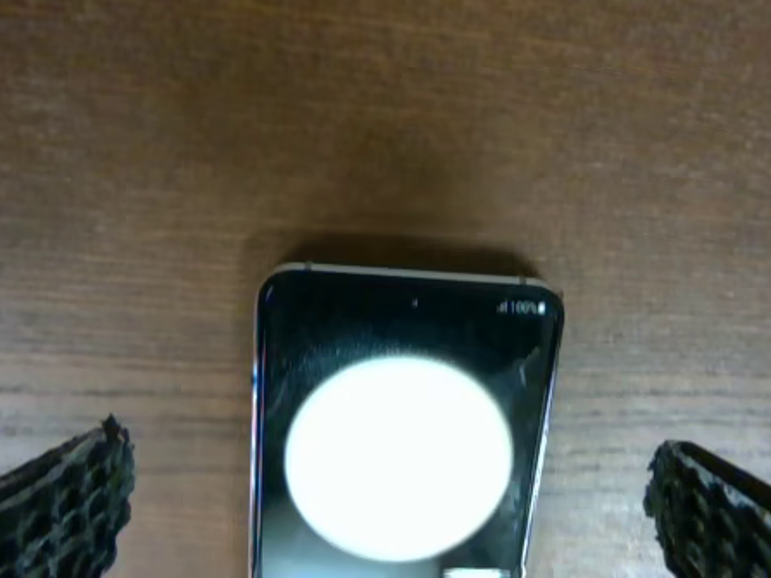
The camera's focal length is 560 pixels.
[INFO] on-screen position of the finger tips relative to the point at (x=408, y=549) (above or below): above
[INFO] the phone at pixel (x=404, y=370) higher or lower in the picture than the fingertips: higher
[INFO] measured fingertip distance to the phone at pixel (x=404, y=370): 39 mm
